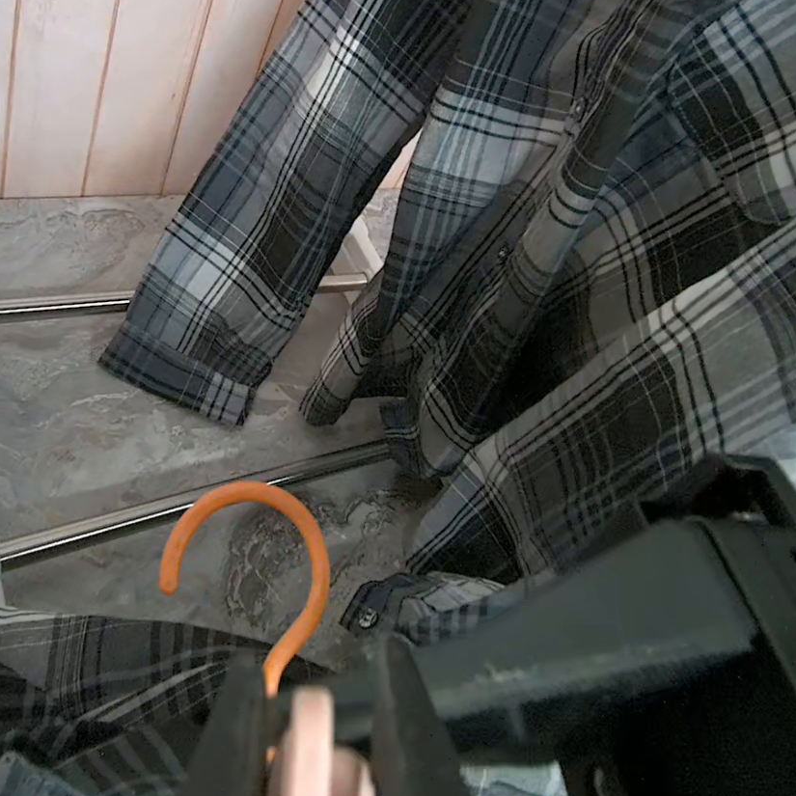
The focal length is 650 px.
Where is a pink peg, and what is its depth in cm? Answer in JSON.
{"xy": [313, 776], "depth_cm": 6.7}
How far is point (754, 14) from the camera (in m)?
0.27
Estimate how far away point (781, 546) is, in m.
0.11
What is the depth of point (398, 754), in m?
0.07
